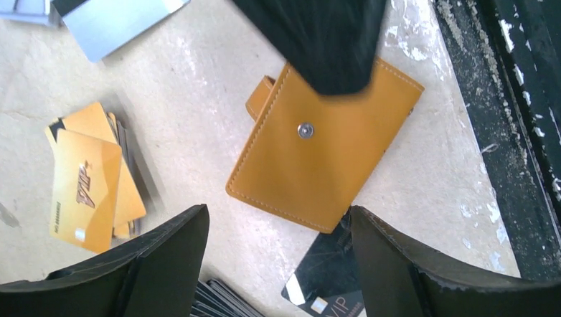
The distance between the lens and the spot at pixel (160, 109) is 227 millimetres.
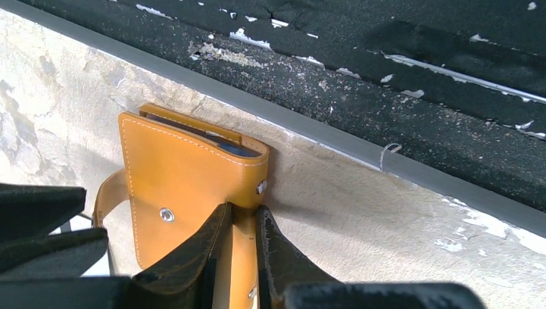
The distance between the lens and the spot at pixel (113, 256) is 254 millimetres.
